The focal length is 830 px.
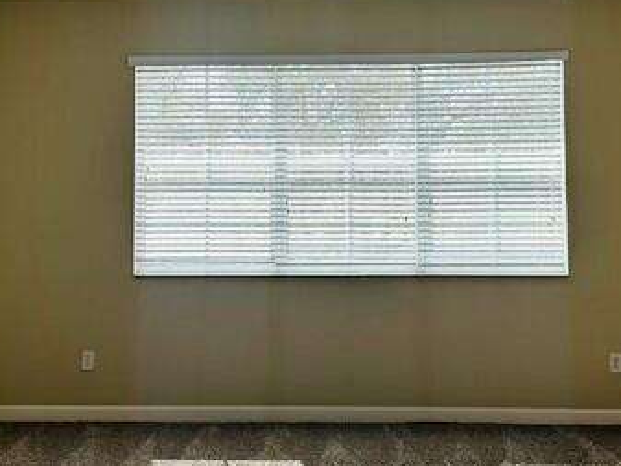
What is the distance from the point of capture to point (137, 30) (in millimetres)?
4806

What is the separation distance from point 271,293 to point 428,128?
132 centimetres

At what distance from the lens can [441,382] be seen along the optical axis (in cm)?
483

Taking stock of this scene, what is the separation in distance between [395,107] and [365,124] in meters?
0.20

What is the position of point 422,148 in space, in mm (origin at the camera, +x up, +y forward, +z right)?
(491, 4761, 650)

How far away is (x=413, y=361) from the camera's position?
15.9 ft

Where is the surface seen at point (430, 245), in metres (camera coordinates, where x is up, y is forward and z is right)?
(-0.07, 4.80, 0.69)

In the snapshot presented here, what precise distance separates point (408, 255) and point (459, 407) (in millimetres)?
912

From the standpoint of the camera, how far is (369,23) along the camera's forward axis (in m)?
4.74

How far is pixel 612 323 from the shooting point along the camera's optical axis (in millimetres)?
4753

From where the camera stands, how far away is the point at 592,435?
460 cm

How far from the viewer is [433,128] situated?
15.6ft

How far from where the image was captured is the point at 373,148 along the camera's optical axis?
4.79 m

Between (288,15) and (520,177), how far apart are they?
1.64 metres

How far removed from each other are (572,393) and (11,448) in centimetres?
305

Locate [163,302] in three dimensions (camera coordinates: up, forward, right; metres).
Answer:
(-0.40, 4.90, -0.85)

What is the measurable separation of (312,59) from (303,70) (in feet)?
0.30

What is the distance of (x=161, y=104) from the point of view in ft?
15.9
